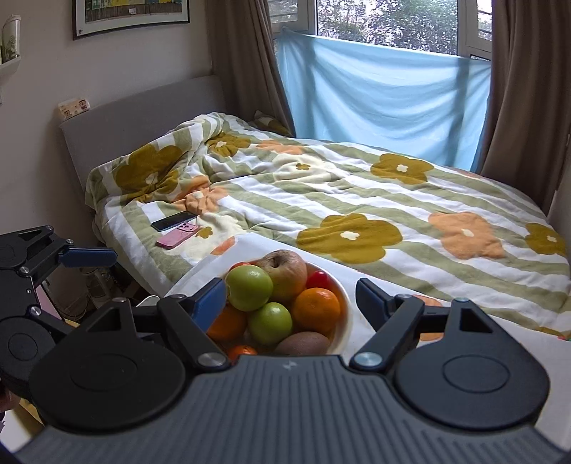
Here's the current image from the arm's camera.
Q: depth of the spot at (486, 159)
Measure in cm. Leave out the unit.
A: 110.6
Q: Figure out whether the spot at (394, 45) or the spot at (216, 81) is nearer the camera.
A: spot at (394, 45)
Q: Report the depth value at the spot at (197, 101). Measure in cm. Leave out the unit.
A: 142.2
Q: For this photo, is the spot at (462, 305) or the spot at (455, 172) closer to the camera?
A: spot at (462, 305)
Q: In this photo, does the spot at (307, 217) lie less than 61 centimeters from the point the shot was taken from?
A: no
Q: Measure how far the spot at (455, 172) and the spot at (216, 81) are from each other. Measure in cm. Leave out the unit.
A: 150.3
